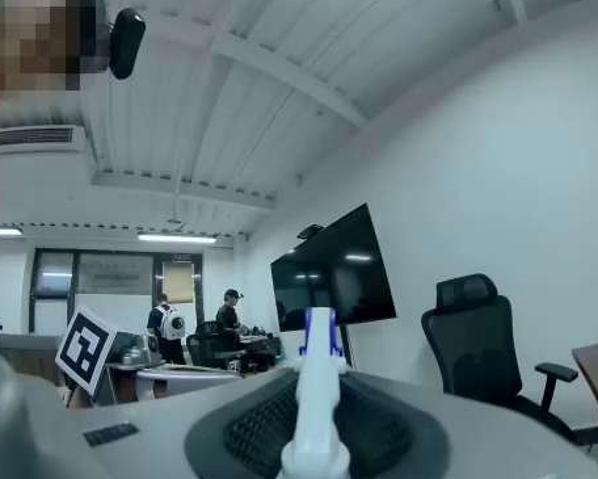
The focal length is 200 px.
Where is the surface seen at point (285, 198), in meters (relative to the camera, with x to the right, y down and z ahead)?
(-0.202, -0.593, 2.901)

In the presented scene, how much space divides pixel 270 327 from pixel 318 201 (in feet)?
6.678

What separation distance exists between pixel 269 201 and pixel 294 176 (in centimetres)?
65.6

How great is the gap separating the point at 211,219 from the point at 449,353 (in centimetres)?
372.8

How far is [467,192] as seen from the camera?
38.23 inches

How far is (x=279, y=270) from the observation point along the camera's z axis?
190.4 cm

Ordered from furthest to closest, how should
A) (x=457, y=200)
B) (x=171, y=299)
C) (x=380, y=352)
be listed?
(x=171, y=299)
(x=380, y=352)
(x=457, y=200)

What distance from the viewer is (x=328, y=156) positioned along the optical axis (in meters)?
2.181

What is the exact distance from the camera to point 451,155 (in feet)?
3.517

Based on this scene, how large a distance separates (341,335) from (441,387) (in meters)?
0.794

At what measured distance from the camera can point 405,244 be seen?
50.61 inches

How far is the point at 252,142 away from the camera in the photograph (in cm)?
210.7

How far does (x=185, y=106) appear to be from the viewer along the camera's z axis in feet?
5.137

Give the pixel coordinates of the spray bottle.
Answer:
(310, 463)

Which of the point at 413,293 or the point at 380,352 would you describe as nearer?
the point at 413,293

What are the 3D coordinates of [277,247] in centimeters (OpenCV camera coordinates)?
(-32.2, 11.4, 294.3)

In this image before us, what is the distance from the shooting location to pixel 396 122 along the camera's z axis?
4.799 ft

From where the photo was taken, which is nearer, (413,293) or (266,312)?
(413,293)
